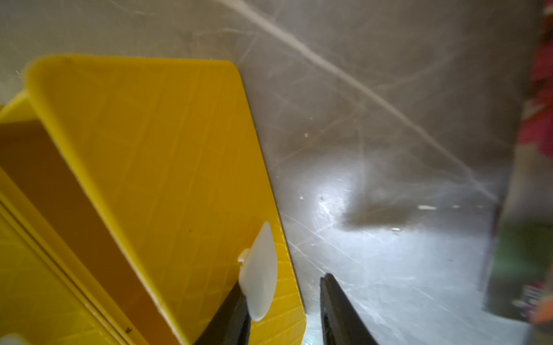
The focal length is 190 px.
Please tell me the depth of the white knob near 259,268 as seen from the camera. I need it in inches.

3.8 in from the camera.

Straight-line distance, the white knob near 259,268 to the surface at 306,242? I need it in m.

Estimated: 0.038 m.

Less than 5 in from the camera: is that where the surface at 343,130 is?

Yes

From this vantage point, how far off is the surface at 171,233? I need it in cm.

Maybe 6.6 cm.

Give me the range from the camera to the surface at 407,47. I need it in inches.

2.5 in or so.

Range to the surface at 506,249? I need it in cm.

It's about 7.5 cm away.

